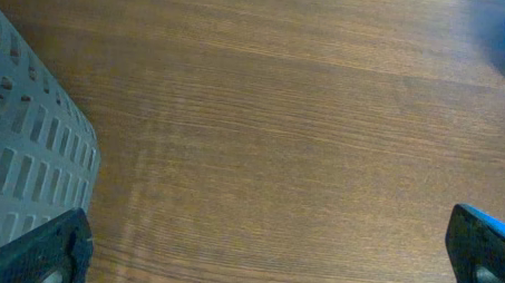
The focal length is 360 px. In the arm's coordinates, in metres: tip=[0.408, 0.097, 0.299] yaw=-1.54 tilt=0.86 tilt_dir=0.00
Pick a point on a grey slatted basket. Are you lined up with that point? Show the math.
Grey slatted basket: at (7, 154)
Spot straight below the gripper: (259, 246)
Gap right in the image ≈ -0.160 m
Gap up in the image ≈ 0.048 m
Image right, in the arm's axes = (cos(yaw), sin(yaw)) = (cos(-1.54), sin(-1.54)) = (0.031, -1.000)
Image up, in the arm's axes = (-sin(yaw), cos(yaw)) = (1.000, 0.031)
Move = gap right × image right + gap up × image up = -0.160 × (0.031, -1.000) + 0.048 × (1.000, 0.031) = (0.043, 0.161) m
Goal = tip + move = (0.408, 0.097) + (0.043, 0.161) = (0.451, 0.258) m
Distance to move = √(0.043² + 0.161²) = 0.167 m
Lined up (within 0.02 m)? 0.167 ≥ 0.02, so no
